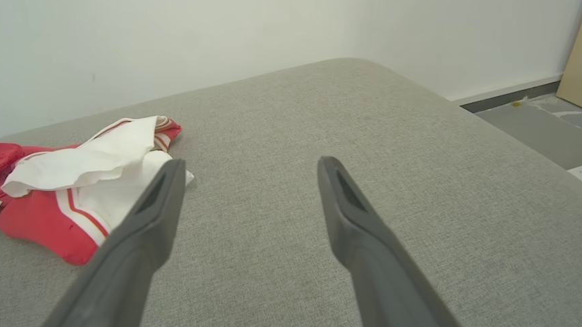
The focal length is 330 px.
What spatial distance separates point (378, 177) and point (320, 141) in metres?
0.077

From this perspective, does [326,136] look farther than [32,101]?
No

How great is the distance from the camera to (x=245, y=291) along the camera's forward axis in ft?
0.781

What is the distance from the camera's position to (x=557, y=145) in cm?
86.9

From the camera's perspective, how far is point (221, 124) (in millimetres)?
405

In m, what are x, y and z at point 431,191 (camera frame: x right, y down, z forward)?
(0.123, 0.025, 0.300)

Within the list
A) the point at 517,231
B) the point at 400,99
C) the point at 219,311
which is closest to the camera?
the point at 219,311

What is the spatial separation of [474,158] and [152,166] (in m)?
0.303

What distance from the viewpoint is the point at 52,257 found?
25.9 centimetres

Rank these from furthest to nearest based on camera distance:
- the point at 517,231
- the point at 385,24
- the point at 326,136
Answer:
the point at 385,24
the point at 326,136
the point at 517,231

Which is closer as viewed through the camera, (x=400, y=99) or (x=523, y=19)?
(x=400, y=99)

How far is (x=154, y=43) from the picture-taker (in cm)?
65.4

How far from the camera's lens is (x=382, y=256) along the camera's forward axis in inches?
3.00

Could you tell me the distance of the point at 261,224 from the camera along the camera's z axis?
28.0 centimetres

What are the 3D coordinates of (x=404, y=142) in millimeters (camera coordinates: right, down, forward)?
(118, -22, 357)

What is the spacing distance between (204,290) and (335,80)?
0.374m

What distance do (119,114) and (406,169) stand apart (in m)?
0.396

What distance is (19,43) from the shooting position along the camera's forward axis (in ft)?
1.896

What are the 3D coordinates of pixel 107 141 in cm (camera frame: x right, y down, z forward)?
(-18.0, -2.1, 31.0)

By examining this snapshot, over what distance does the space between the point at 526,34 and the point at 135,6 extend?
97.7 centimetres

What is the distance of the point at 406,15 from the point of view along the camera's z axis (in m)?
0.782

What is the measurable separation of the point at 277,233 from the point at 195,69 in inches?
21.43

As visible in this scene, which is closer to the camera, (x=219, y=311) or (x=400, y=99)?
(x=219, y=311)
